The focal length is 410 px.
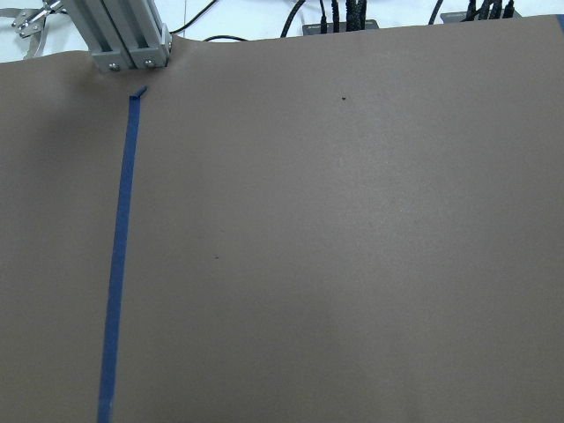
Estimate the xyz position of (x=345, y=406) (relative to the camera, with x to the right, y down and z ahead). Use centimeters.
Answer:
(4.0, 12.5, 25.8)

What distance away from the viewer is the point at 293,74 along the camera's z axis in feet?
1.23

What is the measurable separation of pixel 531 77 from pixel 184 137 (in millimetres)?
310

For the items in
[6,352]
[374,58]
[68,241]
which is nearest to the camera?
[6,352]

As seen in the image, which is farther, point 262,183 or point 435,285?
point 262,183

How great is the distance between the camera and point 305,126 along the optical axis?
0.35 meters

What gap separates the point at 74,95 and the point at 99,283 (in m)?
0.18

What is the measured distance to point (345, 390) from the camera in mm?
262

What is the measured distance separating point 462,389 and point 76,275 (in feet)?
0.92

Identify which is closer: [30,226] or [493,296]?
[493,296]

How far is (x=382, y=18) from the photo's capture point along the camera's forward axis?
52.9 centimetres

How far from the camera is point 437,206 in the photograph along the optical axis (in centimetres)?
31.3

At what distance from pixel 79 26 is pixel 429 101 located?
0.985 ft

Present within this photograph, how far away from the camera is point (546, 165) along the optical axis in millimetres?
324

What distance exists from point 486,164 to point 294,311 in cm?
19.3

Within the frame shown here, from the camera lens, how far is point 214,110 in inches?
14.20

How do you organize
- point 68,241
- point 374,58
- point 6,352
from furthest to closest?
point 374,58, point 68,241, point 6,352

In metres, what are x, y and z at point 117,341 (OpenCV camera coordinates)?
(-0.115, 0.091, 0.282)

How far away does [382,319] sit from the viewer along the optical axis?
0.920 ft

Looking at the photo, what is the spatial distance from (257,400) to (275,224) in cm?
12.3

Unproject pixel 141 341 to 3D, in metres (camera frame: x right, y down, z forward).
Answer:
(-0.098, 0.091, 0.281)

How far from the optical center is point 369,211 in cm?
31.4
